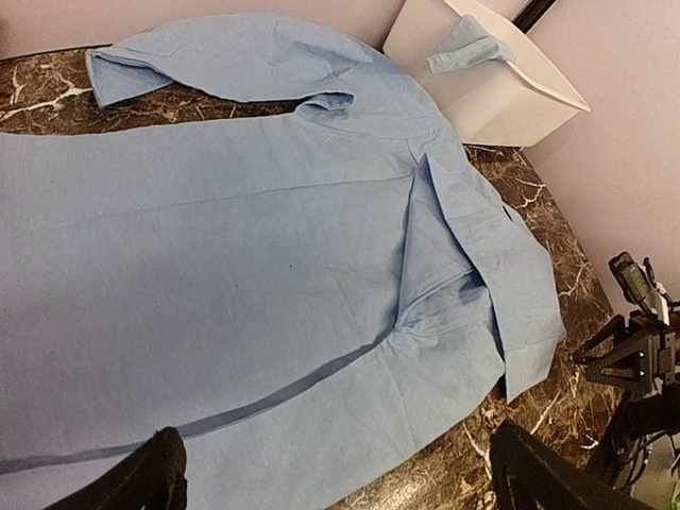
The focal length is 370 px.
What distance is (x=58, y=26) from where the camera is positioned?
0.290 metres

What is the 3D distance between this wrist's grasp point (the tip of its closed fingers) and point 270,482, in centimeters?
15.4

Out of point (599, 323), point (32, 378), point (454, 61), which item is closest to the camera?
point (32, 378)

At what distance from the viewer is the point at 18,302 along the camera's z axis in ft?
0.612

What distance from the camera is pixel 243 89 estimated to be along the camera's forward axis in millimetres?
370

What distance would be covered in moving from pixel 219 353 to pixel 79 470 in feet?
0.417

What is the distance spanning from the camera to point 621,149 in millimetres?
543

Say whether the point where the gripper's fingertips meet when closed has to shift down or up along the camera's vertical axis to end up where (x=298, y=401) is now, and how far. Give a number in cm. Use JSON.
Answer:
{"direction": "down", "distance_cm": 4.7}

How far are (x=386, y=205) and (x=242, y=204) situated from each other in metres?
0.156

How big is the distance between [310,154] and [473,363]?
0.257 metres

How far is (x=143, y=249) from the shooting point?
0.819 ft

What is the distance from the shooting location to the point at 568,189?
2.161 ft

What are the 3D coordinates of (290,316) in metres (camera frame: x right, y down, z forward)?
(-0.031, 0.045, 0.275)

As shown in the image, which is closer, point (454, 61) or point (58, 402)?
point (58, 402)

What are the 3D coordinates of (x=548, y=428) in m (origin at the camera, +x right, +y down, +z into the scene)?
(0.257, 0.203, 0.343)

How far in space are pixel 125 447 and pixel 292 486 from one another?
112 millimetres

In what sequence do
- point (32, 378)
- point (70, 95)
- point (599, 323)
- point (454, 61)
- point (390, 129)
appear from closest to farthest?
point (32, 378) → point (70, 95) → point (454, 61) → point (390, 129) → point (599, 323)

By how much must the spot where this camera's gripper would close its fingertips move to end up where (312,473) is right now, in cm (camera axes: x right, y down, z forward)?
(-1.5, 9.5, 12.8)

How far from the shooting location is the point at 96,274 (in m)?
0.224

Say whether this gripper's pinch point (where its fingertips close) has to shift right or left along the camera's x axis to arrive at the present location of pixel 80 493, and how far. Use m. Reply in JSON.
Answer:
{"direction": "left", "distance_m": 0.055}

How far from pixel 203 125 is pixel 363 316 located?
9.19 inches

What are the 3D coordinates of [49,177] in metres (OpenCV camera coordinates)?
(-0.230, -0.064, 0.232)

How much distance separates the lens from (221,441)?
0.208 m

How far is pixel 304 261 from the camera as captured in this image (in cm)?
30.5

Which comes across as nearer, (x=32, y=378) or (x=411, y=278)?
(x=32, y=378)

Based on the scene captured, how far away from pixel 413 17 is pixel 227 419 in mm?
561
